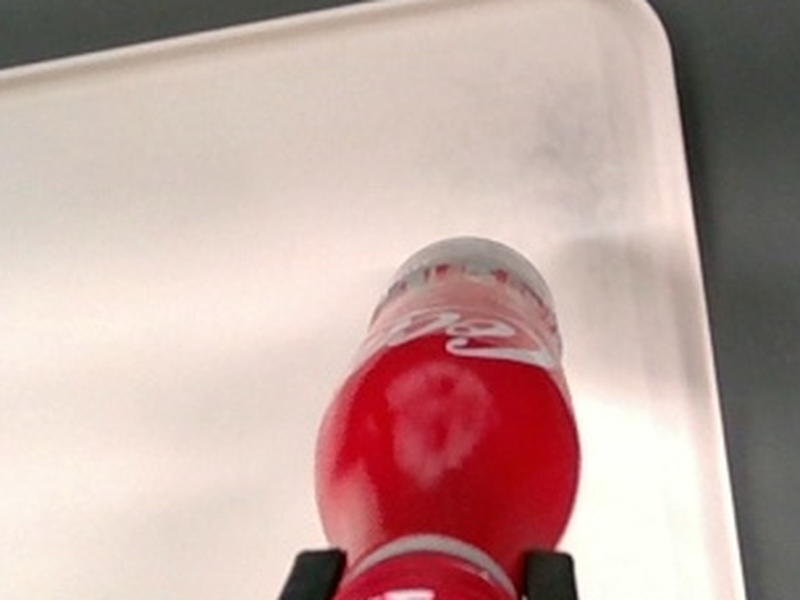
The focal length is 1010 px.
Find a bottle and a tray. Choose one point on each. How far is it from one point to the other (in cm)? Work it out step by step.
Bottle: pixel (447, 451), depth ~ 16.3 cm
Tray: pixel (38, 313), depth ~ 37.8 cm
Offset in the image plane ~ 16.2 cm
Depth offset = 37.8 - 16.3 = 21.5 cm
Straight-line distance = sqrt(offset in the image plane**2 + depth offset**2) = sqrt(16.2**2 + 21.5**2) = 26.9 cm
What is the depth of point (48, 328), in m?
0.38
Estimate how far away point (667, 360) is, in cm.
35.2
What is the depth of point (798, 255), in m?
0.35
